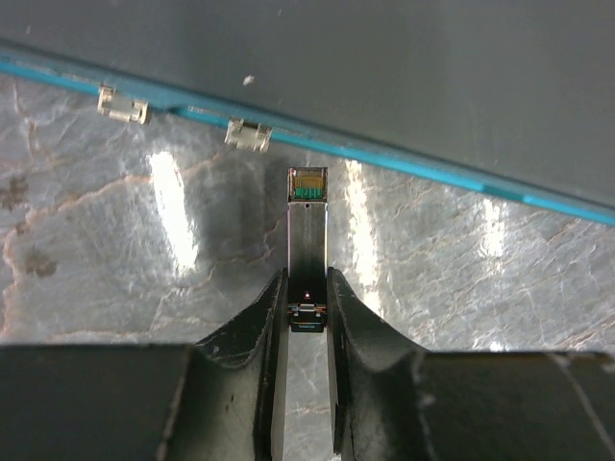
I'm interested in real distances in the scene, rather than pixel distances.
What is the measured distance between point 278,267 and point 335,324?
0.203 ft

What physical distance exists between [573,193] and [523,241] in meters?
0.055

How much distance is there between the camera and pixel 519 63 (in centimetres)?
10.7

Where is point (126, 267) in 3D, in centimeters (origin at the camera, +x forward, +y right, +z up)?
(14.0, -7.0, -1.3)

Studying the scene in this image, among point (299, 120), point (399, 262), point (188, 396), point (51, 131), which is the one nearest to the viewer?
point (188, 396)

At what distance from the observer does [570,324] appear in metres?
0.186

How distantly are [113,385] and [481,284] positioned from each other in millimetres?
168

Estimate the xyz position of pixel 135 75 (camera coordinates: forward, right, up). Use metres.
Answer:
(0.089, -0.042, 0.038)

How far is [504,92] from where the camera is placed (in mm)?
108

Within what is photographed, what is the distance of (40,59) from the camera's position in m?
0.085

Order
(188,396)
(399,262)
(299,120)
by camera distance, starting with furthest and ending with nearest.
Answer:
(399,262)
(299,120)
(188,396)

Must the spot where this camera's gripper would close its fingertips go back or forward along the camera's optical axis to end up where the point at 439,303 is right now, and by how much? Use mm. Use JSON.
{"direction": "forward", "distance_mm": 20}

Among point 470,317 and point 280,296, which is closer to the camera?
point 280,296

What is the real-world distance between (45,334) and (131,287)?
0.118ft

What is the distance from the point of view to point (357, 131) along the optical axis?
0.335 feet

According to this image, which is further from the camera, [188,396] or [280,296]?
[280,296]

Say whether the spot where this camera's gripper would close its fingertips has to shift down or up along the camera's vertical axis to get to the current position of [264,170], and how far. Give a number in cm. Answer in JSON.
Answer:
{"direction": "up", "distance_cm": 4.2}

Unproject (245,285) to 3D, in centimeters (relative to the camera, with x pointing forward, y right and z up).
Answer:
(15.0, -2.7, -2.1)

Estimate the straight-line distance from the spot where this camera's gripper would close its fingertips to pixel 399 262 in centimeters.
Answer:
4.1

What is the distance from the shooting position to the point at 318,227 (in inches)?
5.06

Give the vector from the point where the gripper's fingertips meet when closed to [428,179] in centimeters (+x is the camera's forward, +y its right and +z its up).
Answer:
(0.5, 4.9, 4.1)

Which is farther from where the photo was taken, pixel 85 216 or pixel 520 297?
pixel 520 297

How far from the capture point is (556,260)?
0.578ft

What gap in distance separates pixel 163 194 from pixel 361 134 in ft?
0.252

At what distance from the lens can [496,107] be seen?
108 mm

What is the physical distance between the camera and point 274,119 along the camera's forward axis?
9.8 cm

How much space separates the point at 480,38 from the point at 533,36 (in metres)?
0.017
